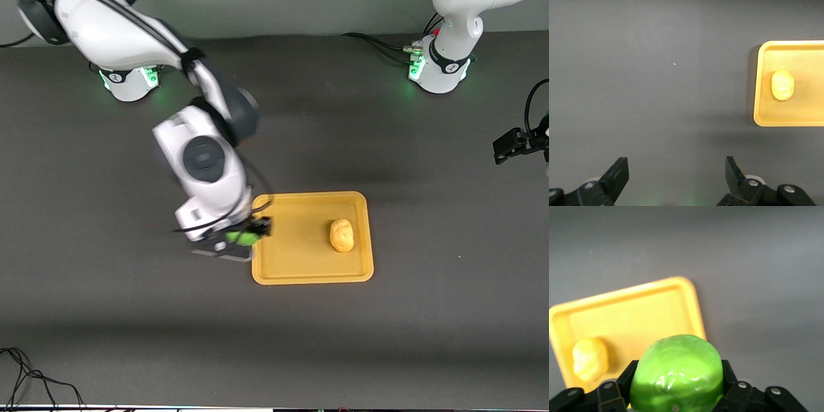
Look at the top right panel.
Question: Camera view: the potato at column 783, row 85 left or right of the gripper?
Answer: right

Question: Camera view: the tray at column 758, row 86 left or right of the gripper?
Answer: right

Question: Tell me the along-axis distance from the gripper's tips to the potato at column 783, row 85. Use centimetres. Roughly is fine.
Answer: around 33 centimetres

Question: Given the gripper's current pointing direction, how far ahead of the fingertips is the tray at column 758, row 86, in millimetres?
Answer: around 359 millimetres

